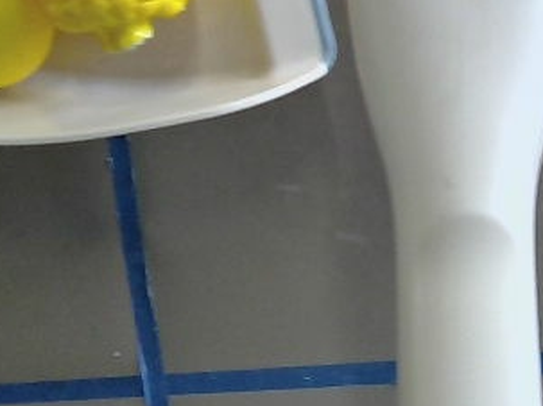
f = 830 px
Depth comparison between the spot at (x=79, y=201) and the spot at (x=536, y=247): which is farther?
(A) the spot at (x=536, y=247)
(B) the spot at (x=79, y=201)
B
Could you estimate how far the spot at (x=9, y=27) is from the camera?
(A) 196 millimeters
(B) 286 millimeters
B
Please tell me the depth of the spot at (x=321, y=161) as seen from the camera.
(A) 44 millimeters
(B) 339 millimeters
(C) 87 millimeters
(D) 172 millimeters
B
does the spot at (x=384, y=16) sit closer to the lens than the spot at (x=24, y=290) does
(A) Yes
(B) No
A
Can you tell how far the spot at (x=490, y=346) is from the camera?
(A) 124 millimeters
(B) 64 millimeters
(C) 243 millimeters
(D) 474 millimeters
A
